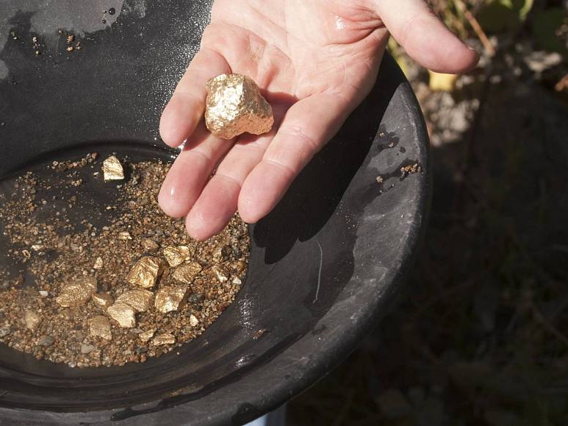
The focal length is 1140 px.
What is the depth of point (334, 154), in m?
0.550
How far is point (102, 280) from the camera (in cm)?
55.0
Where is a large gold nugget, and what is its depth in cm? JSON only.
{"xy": [236, 107], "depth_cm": 53.2}
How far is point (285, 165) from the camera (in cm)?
52.3
